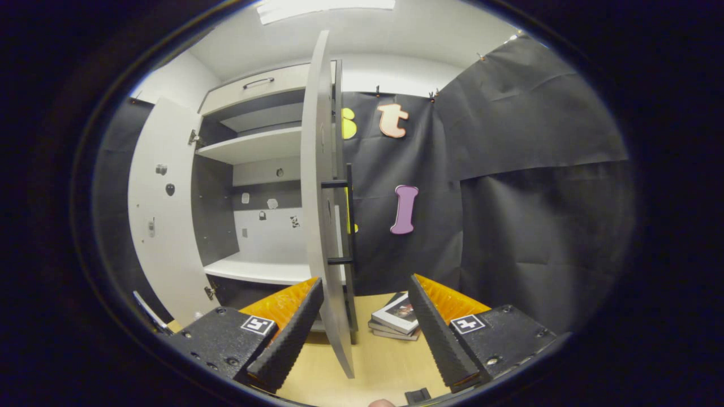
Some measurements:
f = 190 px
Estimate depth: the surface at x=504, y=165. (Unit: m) The camera is 0.54 m from the surface at x=504, y=165.
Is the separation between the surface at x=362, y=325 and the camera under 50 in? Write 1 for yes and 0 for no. 1
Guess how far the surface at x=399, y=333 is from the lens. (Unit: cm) Depth: 50 cm.
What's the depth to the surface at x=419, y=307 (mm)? Around 108 mm.
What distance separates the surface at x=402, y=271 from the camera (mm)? That's 1015 mm.
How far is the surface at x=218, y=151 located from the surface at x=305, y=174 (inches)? Around 22 in, point to point.
